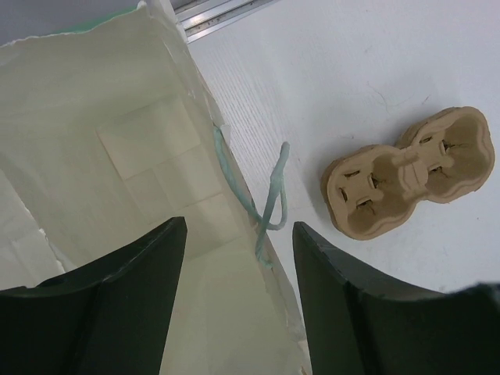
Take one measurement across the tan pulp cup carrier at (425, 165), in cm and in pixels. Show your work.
Actual size ~ 21.5 cm
Endpoints: (330, 210), (490, 136)
Size in pixels = sqrt((490 - 330)**2 + (210 - 136)**2) = 176 px
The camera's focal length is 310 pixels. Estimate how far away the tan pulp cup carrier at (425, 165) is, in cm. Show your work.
Distance = focal length * actual size / size in pixels = 310 * 21.5 / 176 = 37.9 cm
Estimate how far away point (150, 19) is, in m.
0.141
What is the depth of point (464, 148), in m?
0.384
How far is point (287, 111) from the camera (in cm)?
39.5
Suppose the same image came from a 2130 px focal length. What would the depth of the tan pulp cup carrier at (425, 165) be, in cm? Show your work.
Distance = focal length * actual size / size in pixels = 2130 * 21.5 / 176 = 260.2 cm
